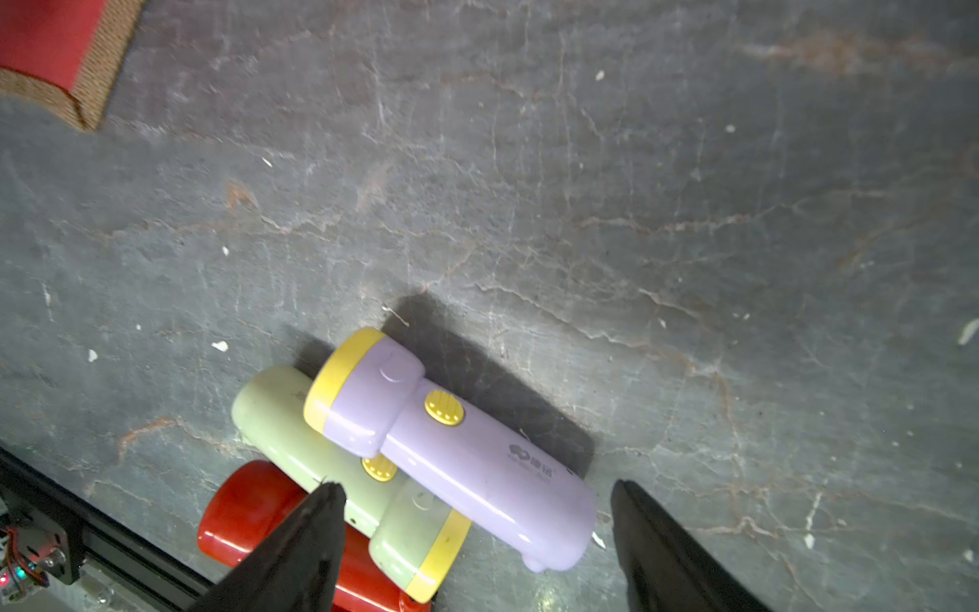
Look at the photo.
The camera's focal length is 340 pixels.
gap fingertips the lilac flashlight near (455, 440) (cm)	3.9
